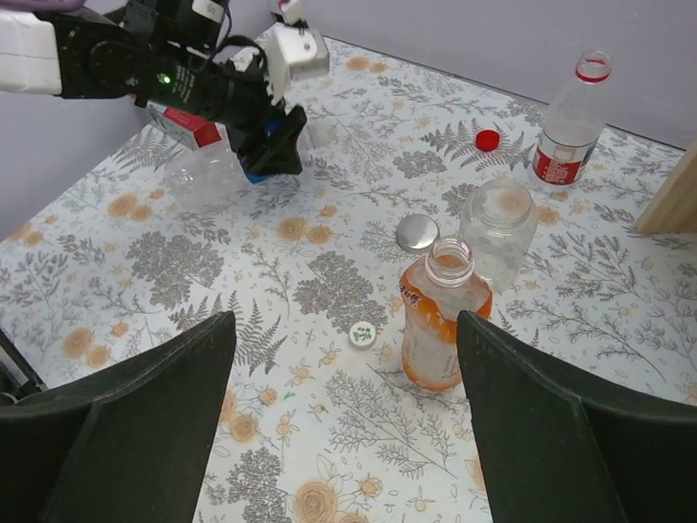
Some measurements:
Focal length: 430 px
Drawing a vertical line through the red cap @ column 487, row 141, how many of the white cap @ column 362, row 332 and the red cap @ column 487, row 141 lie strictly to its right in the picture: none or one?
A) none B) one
A

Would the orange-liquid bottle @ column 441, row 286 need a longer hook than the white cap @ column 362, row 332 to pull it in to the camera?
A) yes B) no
B

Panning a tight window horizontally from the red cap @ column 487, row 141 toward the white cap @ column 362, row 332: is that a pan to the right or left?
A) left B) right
A

